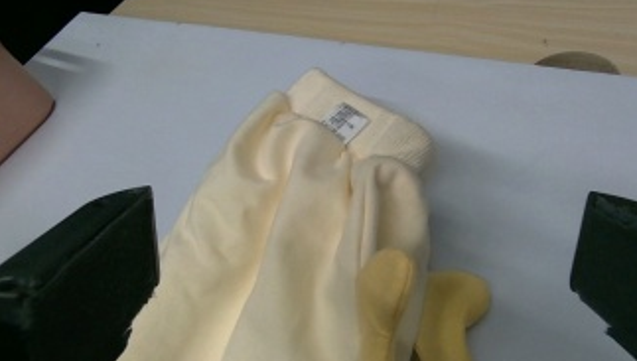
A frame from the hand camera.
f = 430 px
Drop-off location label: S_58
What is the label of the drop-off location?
S_58
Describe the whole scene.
A cream cloth item with a ribbed edge and a small white tag rests on a pale surface, with rounded yellow shapes beside its lower right part. Dark gripper fingers show at the left and right edges. A light wood surface runs along the top, and part of a pinkish-brown object is at the upper left.
Estimate the distance between the camera and the garment near (298,219).
It's roughly 16.9 cm from the lens.
Estimate how far from the lens the surface at (109,60) is.
It's roughly 43.2 cm from the lens.
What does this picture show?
A cream fabric item with a ribbed band and a small printed tag lies on a pale surface, with dark gripper fingers at the sides of the view.
Estimate how far from the lens the small label near (346,119) is.
Around 19.7 cm.
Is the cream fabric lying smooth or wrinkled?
Wrinkled, with loose folds
